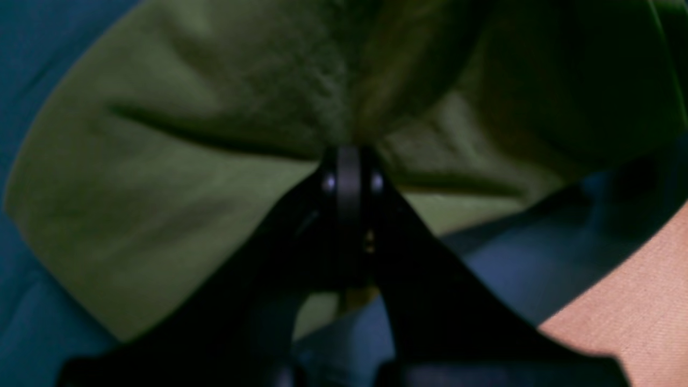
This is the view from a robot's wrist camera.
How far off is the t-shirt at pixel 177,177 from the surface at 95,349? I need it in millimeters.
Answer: About 96 millimetres apart.
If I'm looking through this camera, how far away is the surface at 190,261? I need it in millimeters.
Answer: It's 121 millimetres away.
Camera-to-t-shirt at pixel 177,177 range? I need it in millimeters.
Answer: Approximately 117 millimetres.
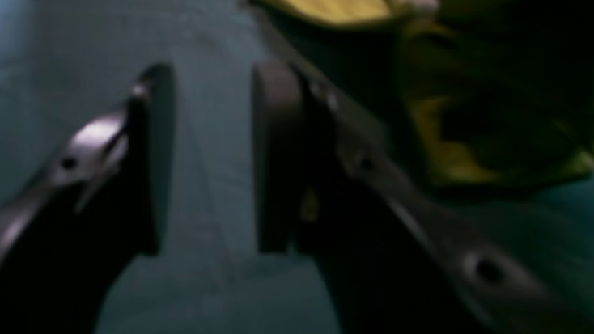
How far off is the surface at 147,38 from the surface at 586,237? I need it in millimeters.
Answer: About 355 millimetres apart.
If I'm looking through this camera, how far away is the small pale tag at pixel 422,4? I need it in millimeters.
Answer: It's 287 millimetres away.
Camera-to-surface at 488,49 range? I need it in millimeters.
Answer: Approximately 285 millimetres.
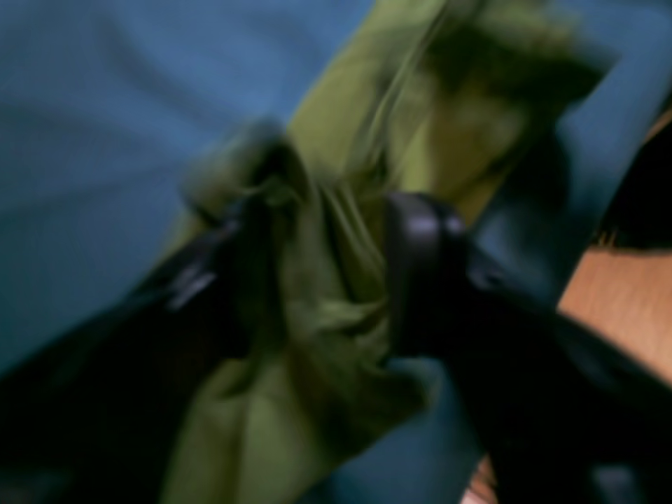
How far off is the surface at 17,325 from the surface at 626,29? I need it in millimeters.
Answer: About 454 millimetres apart.
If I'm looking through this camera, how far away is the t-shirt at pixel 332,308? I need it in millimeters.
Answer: It's 201 millimetres away.
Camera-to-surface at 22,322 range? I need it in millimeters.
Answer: Approximately 212 millimetres.
